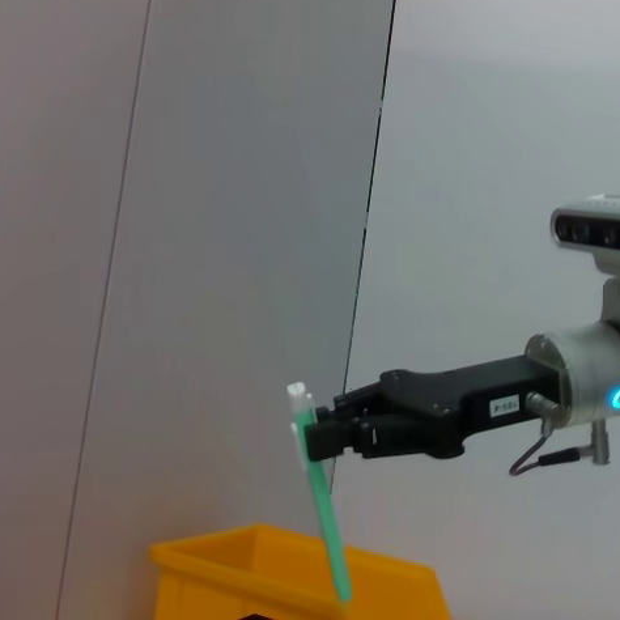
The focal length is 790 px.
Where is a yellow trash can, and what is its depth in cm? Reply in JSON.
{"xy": [277, 567], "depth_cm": 71.6}
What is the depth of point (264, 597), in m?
0.57
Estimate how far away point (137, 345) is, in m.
0.62
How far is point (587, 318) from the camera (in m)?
0.89
